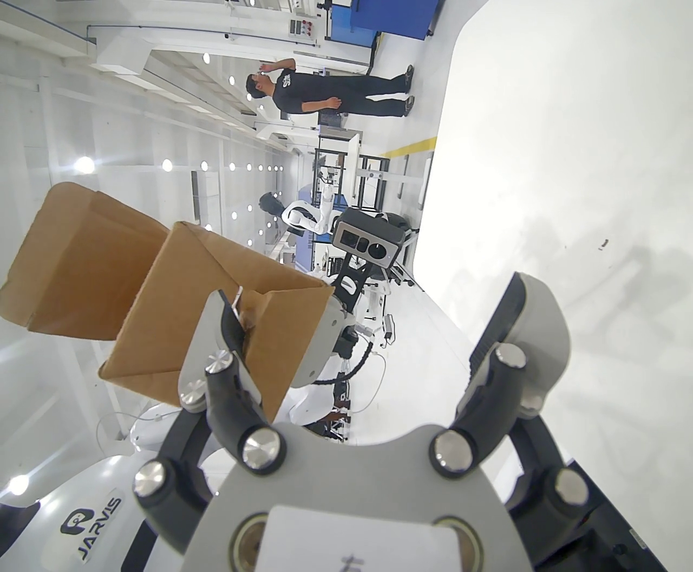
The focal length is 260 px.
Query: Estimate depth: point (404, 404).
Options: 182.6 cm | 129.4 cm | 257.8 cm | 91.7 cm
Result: 257.8 cm
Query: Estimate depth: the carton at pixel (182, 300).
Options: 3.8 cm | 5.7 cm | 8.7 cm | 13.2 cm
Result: 13.2 cm
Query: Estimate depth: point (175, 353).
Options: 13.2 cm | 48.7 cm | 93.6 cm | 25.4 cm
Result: 13.2 cm
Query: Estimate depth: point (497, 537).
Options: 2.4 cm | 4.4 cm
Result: 4.4 cm
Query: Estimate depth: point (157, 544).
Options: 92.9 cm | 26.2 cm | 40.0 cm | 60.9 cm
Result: 26.2 cm
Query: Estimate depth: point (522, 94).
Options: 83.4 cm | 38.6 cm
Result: 38.6 cm
